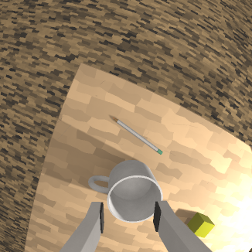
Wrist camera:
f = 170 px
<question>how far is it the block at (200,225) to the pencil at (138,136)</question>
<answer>25.3 centimetres</answer>
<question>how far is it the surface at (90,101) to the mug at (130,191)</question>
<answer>19.8 centimetres</answer>
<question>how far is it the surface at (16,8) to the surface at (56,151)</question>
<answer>162.5 centimetres</answer>
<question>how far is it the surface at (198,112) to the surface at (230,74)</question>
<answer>49.3 centimetres</answer>
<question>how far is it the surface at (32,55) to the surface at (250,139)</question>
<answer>210.3 centimetres</answer>
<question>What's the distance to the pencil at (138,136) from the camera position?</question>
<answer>31.8 centimetres</answer>
